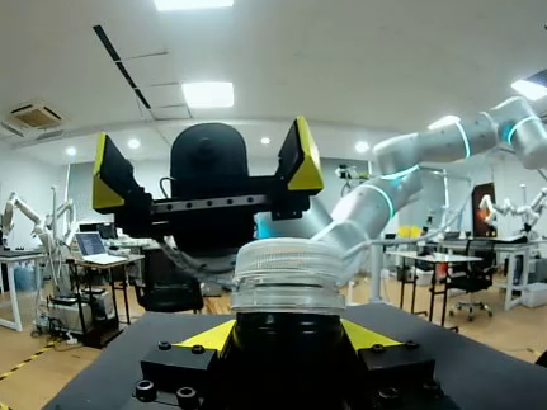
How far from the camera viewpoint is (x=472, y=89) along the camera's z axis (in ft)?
7.140

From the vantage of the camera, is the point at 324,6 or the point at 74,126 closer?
the point at 324,6

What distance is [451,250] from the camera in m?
3.220

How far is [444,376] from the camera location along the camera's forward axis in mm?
274

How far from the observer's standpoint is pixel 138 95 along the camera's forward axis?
247.8cm

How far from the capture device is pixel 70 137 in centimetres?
302.2

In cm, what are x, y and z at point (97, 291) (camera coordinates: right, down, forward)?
(-177.4, 83.5, 217.2)

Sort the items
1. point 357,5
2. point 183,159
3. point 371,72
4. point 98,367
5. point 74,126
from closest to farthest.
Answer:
1. point 183,159
2. point 98,367
3. point 357,5
4. point 371,72
5. point 74,126

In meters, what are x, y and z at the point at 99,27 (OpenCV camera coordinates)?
(-1.292, -1.331, 1.350)

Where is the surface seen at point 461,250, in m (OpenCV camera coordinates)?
(2.529, 0.590, 2.957)

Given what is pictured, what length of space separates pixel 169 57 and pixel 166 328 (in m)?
2.202

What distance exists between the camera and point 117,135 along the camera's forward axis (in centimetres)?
324.4

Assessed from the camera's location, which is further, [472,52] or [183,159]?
[472,52]

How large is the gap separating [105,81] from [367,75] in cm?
258.3

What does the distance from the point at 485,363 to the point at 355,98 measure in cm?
295.9

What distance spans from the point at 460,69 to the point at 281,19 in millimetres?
1765

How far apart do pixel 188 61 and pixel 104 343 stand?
8.346ft

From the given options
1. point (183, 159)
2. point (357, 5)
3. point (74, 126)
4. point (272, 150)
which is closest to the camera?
point (183, 159)

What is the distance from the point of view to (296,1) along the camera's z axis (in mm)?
1432

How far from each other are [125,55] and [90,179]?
3378mm

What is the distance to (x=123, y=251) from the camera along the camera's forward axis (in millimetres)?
2084

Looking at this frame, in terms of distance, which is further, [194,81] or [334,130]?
[334,130]

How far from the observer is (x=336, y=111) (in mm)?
3099
